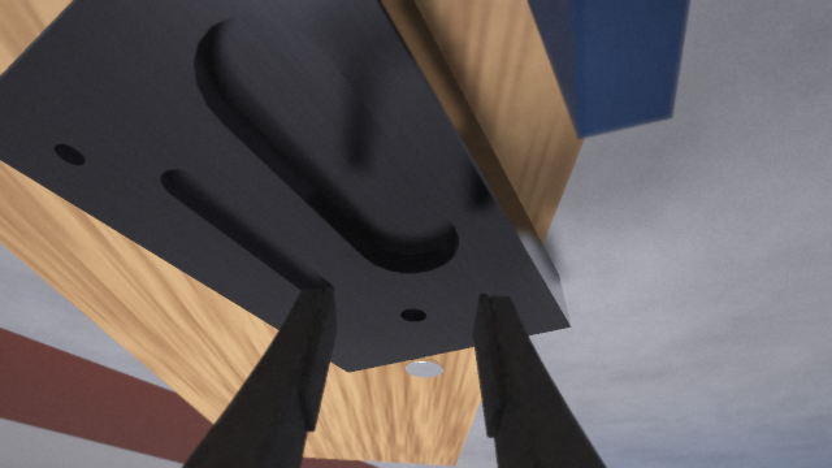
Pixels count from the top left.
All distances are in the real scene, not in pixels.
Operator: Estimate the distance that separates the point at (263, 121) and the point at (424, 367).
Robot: around 6.7 inches
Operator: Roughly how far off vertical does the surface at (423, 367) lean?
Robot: around 88°
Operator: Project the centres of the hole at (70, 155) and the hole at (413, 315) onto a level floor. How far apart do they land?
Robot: around 4.1 inches
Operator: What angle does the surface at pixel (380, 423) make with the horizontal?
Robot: around 0°
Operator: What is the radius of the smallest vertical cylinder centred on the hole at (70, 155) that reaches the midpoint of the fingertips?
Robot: around 3.3 inches
